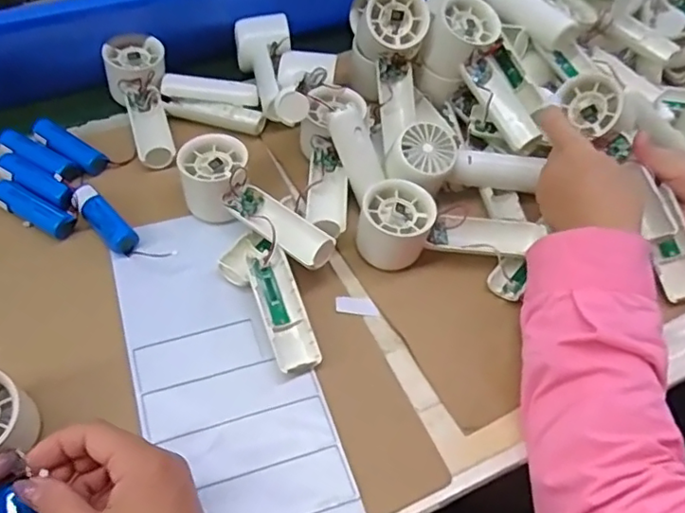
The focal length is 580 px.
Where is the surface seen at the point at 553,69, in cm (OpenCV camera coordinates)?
(20.2, -18.0, 58.1)

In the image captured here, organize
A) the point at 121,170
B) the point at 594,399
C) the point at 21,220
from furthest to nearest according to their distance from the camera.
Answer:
1. the point at 121,170
2. the point at 21,220
3. the point at 594,399

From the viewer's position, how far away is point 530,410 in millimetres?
403

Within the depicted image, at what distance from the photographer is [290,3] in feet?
2.084

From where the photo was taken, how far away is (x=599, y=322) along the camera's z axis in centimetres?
39.6

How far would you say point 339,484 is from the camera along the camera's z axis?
38.8 centimetres

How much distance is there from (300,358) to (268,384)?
31 mm

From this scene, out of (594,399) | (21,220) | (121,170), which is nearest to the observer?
(594,399)

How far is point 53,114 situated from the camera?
56.2cm

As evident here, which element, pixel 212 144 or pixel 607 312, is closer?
pixel 607 312

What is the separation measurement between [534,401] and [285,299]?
0.614 feet

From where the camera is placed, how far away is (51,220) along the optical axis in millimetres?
469

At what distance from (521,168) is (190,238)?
0.978ft

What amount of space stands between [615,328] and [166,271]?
0.332m

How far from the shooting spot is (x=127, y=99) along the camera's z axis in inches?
21.79

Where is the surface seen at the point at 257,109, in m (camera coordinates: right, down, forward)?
(-0.085, -0.146, 0.577)

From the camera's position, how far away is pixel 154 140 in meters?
0.527

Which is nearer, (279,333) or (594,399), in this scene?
(594,399)

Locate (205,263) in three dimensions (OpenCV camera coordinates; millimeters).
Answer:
(-114, 6, 477)

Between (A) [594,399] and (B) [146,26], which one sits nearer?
(A) [594,399]

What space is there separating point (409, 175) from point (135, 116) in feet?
0.886

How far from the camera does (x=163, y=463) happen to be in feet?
1.031

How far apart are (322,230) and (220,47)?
10.90 inches
